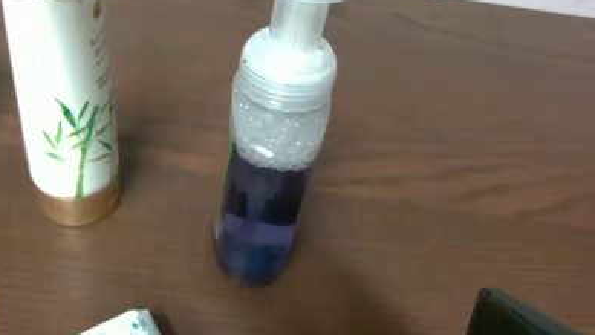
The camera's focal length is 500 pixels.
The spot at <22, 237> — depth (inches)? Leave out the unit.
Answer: 10.2
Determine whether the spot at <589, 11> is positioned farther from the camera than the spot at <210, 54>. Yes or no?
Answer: Yes.
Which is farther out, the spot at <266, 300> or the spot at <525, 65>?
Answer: spot at <525, 65>
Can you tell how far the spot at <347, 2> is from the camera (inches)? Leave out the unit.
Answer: 21.9
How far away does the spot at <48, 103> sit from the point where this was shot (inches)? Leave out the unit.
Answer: 8.3
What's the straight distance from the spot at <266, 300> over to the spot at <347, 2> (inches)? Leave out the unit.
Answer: 15.3
